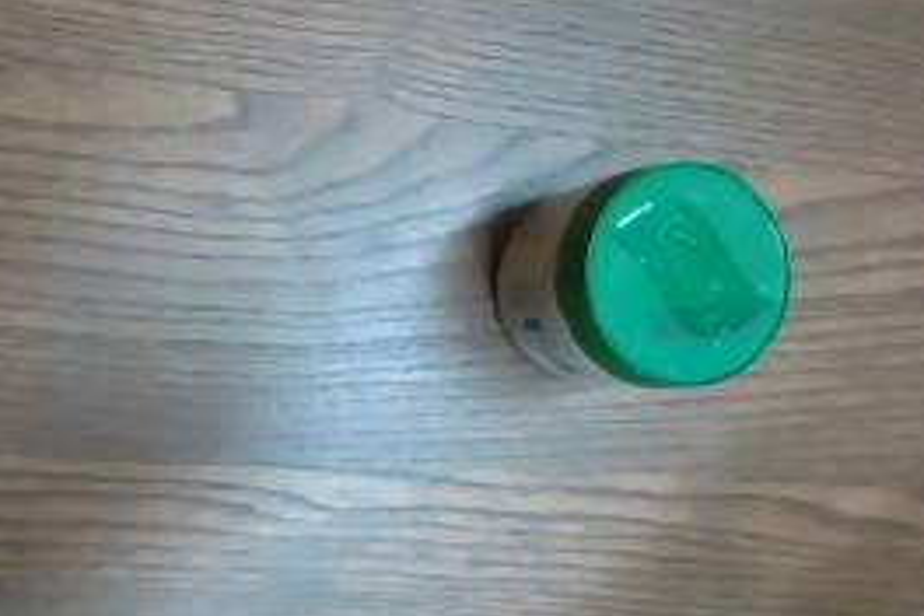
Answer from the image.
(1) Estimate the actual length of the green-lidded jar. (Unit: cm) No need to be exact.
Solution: About 9 cm.
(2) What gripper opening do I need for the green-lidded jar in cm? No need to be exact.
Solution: About 6 cm.
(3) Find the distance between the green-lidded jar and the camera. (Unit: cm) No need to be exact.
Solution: About 32 cm.
